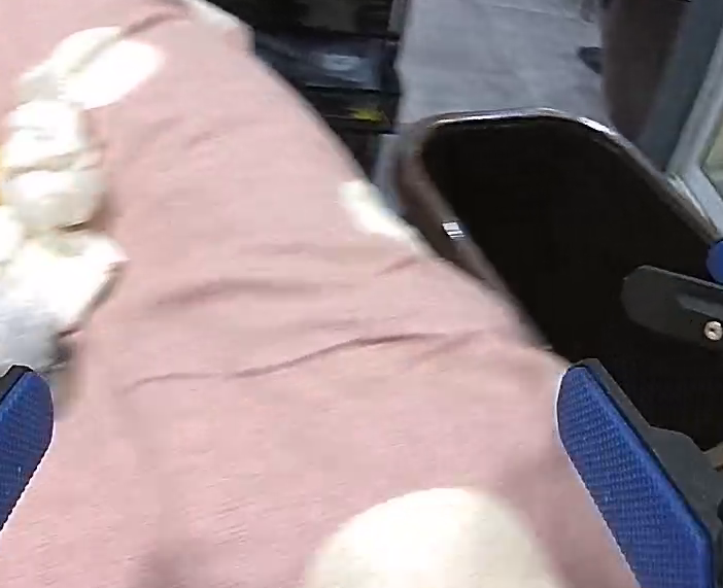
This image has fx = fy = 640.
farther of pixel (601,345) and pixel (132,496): Pixel (601,345).
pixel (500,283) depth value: 33.1 cm.
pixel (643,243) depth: 45.8 cm.
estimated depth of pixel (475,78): 225.4 cm.
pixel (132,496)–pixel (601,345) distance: 45.0 cm.
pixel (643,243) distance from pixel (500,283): 19.6 cm.
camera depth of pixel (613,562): 16.8 cm.
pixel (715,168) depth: 159.3 cm.
